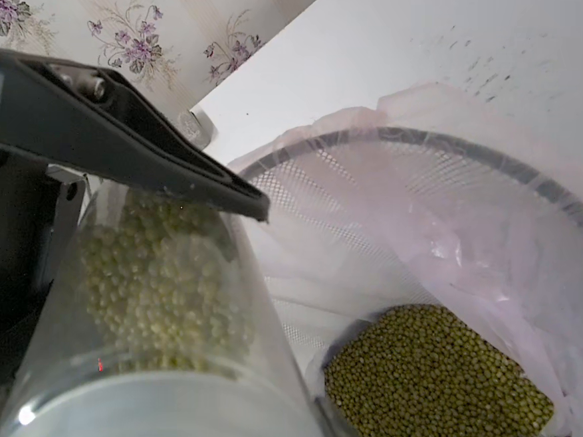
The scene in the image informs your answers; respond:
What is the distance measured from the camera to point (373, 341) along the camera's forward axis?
0.479 m

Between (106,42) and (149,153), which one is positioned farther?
(106,42)

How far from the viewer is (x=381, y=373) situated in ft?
1.524

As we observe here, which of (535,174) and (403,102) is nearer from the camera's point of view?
(535,174)

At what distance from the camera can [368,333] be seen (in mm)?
483

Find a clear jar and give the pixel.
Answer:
(166, 317)

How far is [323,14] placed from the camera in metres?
0.685

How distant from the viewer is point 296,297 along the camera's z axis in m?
0.374

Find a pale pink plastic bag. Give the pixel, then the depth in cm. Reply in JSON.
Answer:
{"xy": [484, 253], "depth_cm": 28.9}

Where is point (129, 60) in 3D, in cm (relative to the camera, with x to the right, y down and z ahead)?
(-25.0, -23.1, 64.6)

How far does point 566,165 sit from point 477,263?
0.291 ft

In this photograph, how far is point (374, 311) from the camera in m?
0.470

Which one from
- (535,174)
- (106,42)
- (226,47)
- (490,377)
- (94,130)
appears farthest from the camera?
(226,47)

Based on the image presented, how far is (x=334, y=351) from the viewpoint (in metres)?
0.482

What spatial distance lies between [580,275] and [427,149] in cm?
7.6

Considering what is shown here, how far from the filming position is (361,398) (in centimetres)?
45.9

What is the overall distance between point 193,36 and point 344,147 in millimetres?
511

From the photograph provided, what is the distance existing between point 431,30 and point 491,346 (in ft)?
1.177

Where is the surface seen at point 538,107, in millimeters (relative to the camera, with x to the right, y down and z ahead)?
(235, -108, 532)
